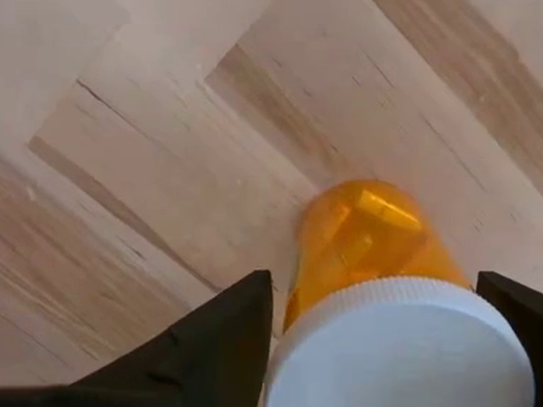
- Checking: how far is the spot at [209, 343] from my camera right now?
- I'd estimate 2.8 inches.
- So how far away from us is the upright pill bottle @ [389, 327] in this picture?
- 2.5 inches or so.
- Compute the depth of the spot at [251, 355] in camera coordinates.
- Its depth is about 3.5 inches.
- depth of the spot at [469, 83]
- 4.5 inches from the camera.
